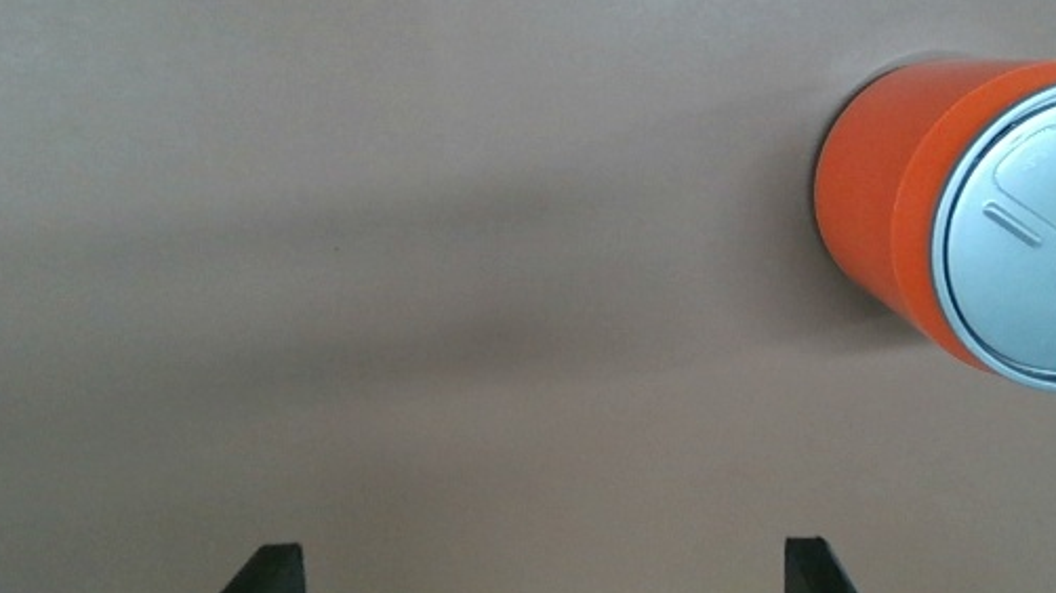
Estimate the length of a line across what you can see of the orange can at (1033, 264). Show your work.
Real span ~ 16.7 cm
Opposite edges: (1032, 383), (1037, 61)
Span in the image = sqrt((1037 - 1032)**2 + (383 - 61)**2) = 322 px
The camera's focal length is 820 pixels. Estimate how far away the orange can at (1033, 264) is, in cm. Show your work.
Distance from the camera = focal length * real span / span in the image = 820 * 16.7 / 322 = 42.5 cm
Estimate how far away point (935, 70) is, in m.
0.516
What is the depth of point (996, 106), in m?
0.404
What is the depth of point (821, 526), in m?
0.672
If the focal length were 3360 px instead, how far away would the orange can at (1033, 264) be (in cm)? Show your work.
Distance from the camera = focal length * real span / span in the image = 3360 * 16.7 / 322 = 174.3 cm
